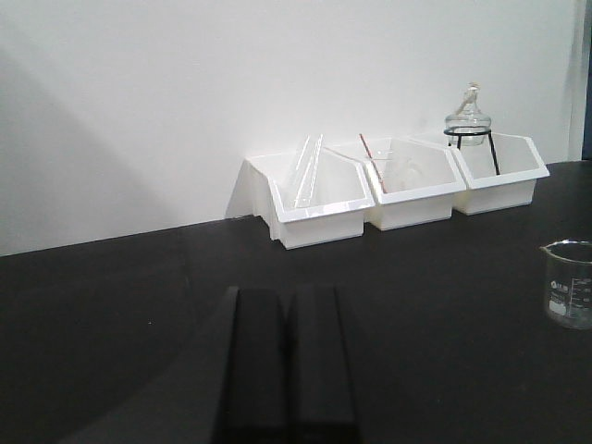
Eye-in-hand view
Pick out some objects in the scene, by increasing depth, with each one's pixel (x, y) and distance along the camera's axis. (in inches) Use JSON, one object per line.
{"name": "glass beaker", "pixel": [568, 287], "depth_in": 17.1}
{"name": "white plastic bin", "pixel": [341, 195], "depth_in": 29.7}
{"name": "black ring stand", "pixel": [474, 130], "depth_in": 31.3}
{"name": "clear glass flask", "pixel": [468, 118], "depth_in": 31.4}
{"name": "white plastic bin", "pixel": [520, 164], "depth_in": 31.6}
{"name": "white plastic bin", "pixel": [412, 182], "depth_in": 33.0}
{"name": "glass beaker", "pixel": [396, 172], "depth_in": 35.0}

